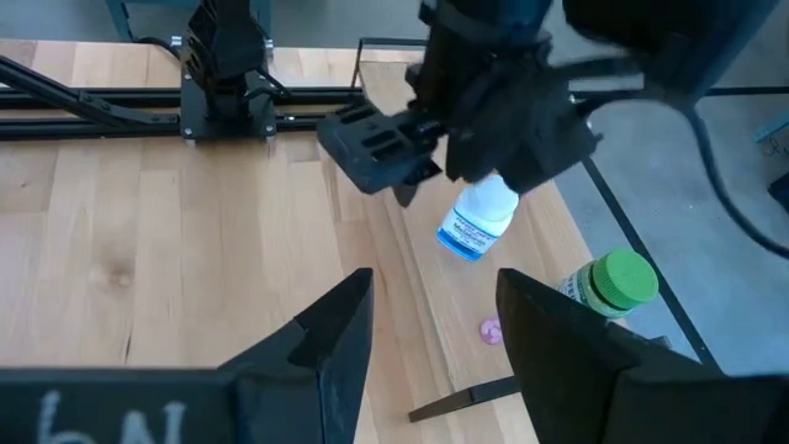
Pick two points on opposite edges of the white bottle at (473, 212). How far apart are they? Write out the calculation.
Real size ≈ 4.8 cm
Edge pixels: (457, 200), (502, 233)
Apparent size = √((502 - 457)² + (233 - 200)²) = 56 px
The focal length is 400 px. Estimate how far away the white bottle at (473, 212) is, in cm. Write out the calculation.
Distance = focal length × real size / apparent size = 400 × 4.8 / 56 = 34.3 cm
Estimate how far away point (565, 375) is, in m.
0.070
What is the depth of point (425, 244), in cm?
38.5
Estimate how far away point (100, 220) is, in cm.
47.5
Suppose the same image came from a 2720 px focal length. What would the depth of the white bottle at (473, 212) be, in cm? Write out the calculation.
Distance = focal length × real size / apparent size = 2720 × 4.8 / 56 = 233.1 cm
